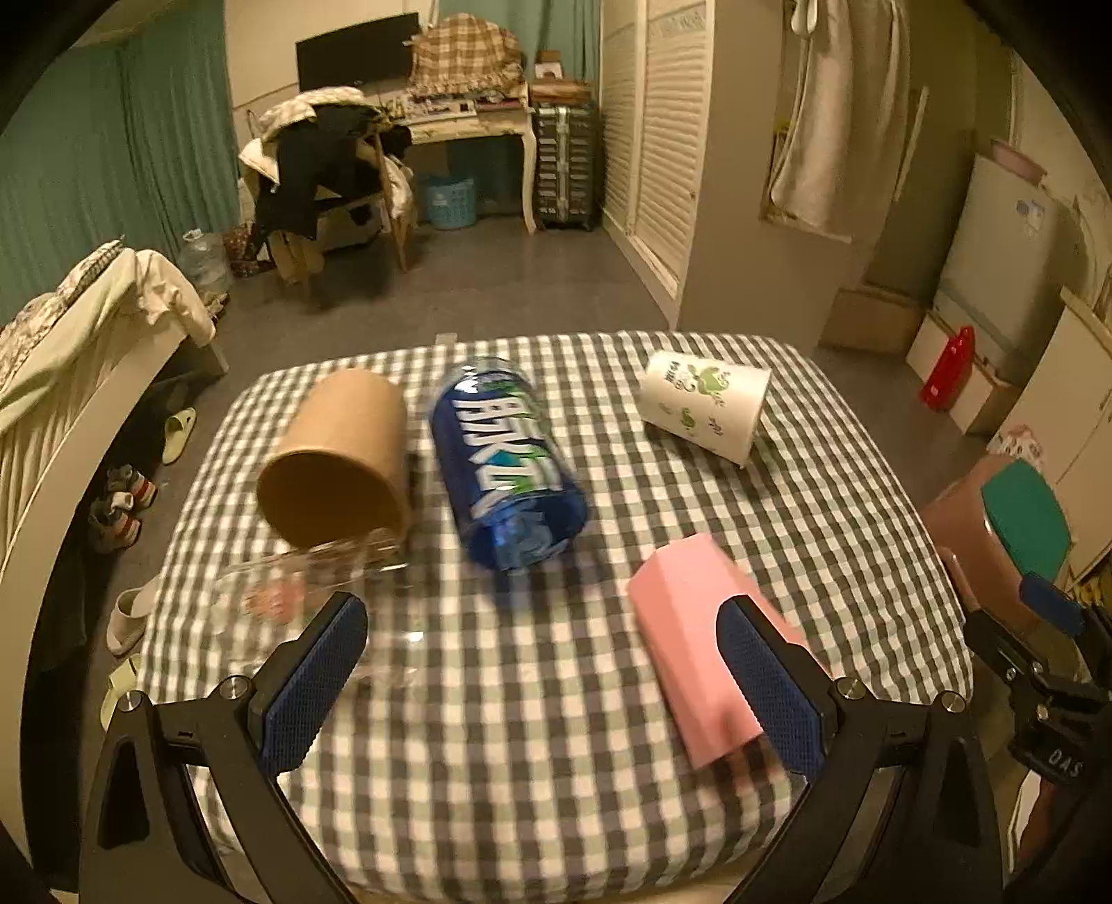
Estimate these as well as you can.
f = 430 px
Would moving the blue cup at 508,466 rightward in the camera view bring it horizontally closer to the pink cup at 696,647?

yes

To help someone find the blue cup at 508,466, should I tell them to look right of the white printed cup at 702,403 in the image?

no

